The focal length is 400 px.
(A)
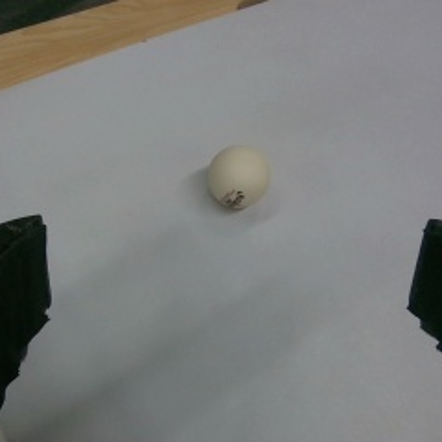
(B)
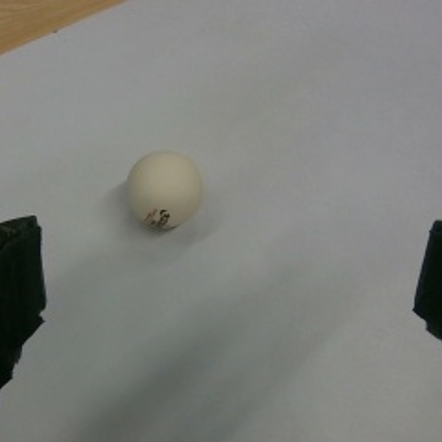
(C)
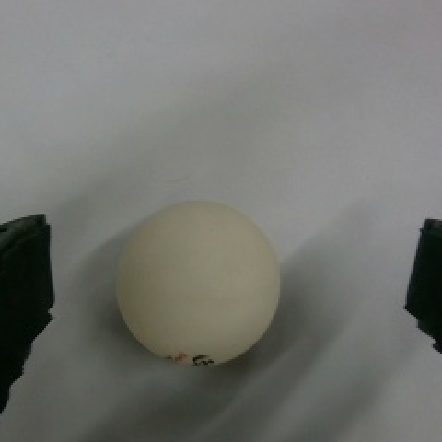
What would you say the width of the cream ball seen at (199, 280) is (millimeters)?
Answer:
37 millimetres wide.
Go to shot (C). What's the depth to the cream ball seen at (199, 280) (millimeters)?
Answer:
I'd say 84 millimetres.
